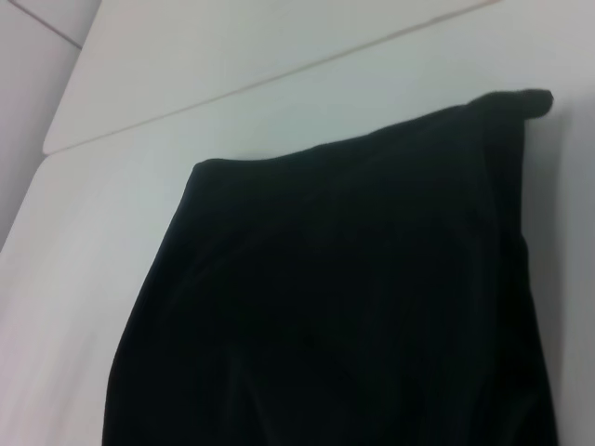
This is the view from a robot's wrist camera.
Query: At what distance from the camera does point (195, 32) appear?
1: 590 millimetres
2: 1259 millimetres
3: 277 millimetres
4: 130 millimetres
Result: 1
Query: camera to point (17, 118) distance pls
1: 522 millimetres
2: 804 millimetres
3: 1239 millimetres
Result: 2
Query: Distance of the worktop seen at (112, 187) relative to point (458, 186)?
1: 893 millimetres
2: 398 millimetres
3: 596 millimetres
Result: 2
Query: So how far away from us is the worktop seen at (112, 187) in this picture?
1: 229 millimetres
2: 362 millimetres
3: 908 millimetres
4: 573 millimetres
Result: 4
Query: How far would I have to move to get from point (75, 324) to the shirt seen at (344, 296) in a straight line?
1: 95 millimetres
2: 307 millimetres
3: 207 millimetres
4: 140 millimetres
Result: 2
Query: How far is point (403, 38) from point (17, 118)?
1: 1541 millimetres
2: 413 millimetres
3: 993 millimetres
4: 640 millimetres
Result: 4
